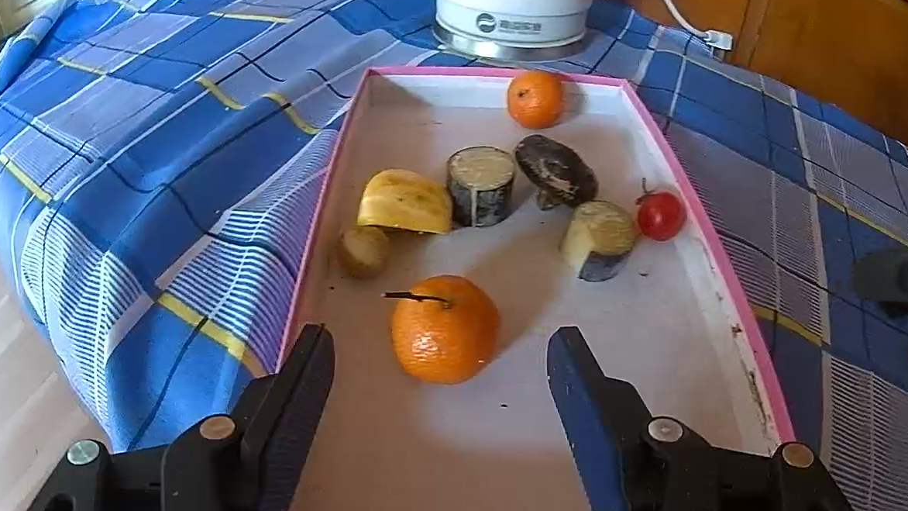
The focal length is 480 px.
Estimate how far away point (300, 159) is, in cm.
28.3
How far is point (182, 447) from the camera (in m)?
0.066
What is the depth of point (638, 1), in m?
0.492
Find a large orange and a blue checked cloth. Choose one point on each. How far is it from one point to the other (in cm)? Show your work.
Large orange: pixel (444, 325), depth: about 16.1 cm
Blue checked cloth: pixel (147, 143), depth: about 29.0 cm
Difference across the image: about 22.5 cm
Depth difference = 29.0 - 16.1 = 12.9 cm
Straight-line distance = sqrt(difference across the image^2 + depth difference^2) = sqrt(22.5^2 + 12.9^2) = 25.9 cm
